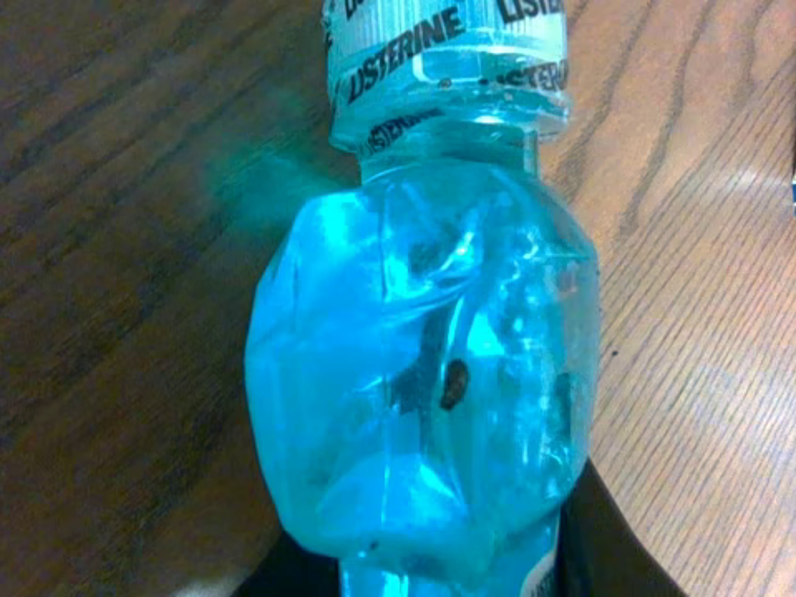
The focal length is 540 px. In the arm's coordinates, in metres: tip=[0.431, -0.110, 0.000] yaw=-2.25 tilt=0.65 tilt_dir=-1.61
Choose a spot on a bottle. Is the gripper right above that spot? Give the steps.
Bottle: pixel (425, 324)
Spot straight below the gripper: (392, 468)
Error right in the picture ≈ -0.018 m, after correcting for the viewing angle (in raw pixels, the point is right of the landing spot)
Error up in the picture ≈ 0.034 m
Picture right, in the arm's axes = (cos(yaw), sin(yaw)) = (cos(-2.25), sin(-2.25)) = (-0.628, -0.778)
Picture up, in the arm's axes = (-sin(yaw), cos(yaw)) = (0.778, -0.628)
Move = error right × picture right + error up × picture up = -0.018 × (-0.628, -0.778) + 0.034 × (0.778, -0.628) = (0.038, -0.007) m
Target = tip + move = (0.431, -0.110) + (0.038, -0.007) = (0.469, -0.117) m
Length of the move = √(0.038² + (-0.007)²) = 0.039 m
Lined up (within 0.02 m)? 0.039 ≥ 0.02, so no
